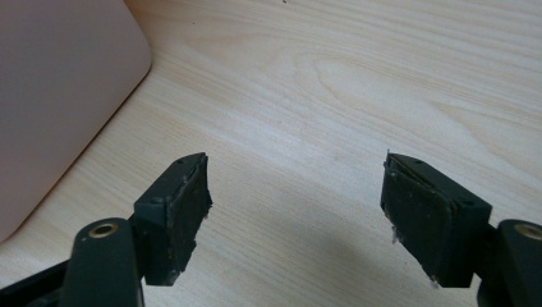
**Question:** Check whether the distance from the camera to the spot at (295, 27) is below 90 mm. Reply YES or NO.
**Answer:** NO.

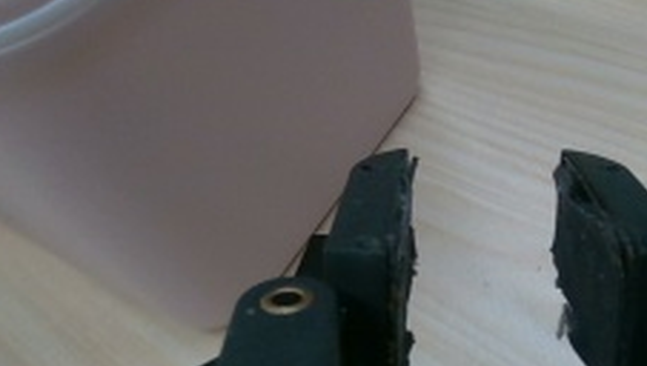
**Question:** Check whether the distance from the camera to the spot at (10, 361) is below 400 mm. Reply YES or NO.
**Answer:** YES.

